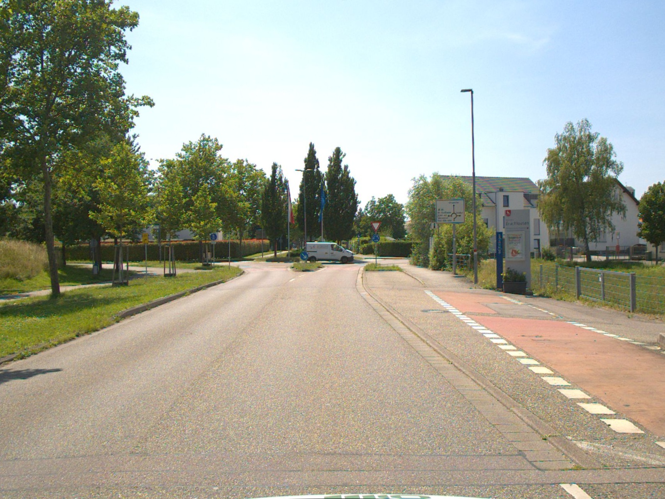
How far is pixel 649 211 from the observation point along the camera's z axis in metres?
65.0

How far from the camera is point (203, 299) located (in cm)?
2175

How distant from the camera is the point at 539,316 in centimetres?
1617

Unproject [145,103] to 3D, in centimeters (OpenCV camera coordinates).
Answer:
(-766, -570, 2763)

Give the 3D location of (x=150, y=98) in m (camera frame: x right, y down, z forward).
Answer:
(-7.48, -5.89, 27.60)

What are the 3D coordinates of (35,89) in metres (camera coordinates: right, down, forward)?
(-10.79, -5.57, 24.56)

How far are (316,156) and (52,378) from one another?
72.4 metres

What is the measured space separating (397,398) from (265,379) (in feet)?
5.64

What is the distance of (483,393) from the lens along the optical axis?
23.2 feet

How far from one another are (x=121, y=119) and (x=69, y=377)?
62.8 feet

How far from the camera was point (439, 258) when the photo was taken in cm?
4321

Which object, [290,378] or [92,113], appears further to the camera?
[92,113]

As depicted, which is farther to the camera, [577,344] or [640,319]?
[640,319]

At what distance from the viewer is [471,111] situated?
29.5 metres

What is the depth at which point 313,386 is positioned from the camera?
7426mm

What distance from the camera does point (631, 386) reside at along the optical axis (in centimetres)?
746

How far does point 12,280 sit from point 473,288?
28734mm

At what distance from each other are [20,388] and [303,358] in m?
3.61

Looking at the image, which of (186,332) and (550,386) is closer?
(550,386)

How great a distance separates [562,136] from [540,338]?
61.3 meters

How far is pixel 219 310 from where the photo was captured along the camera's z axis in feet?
57.0

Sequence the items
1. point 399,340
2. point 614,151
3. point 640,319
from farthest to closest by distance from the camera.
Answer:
point 614,151 > point 640,319 > point 399,340

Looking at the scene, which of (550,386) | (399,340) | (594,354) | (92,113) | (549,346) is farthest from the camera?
(92,113)
